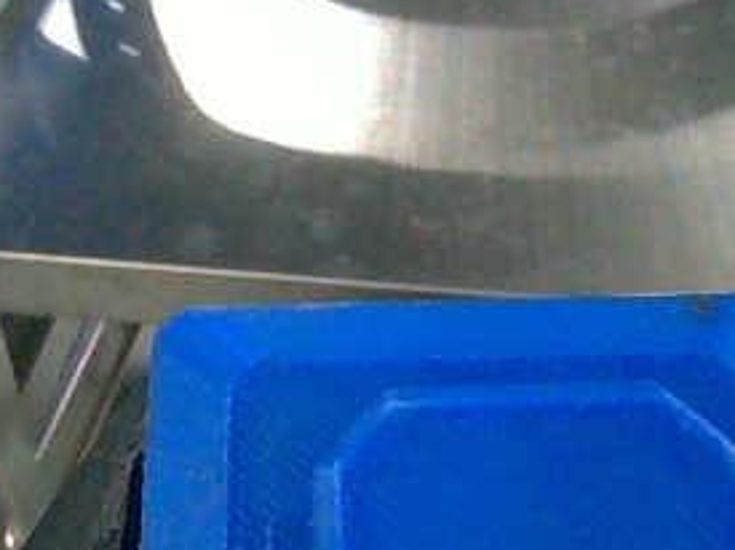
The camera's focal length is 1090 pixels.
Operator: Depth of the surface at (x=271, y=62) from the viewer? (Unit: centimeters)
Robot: 62.3 centimeters or so.
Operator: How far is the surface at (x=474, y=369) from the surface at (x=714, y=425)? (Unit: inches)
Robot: The distance is about 0.7 inches.
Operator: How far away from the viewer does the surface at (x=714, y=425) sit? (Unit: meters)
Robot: The depth is 0.076 meters.
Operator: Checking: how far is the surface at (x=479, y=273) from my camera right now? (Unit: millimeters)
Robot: It's 478 millimeters away.
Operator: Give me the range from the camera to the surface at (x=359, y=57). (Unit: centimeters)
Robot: The camera is 62.8 centimeters from the surface at (x=359, y=57).
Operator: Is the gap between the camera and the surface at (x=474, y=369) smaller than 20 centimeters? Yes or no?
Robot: Yes.
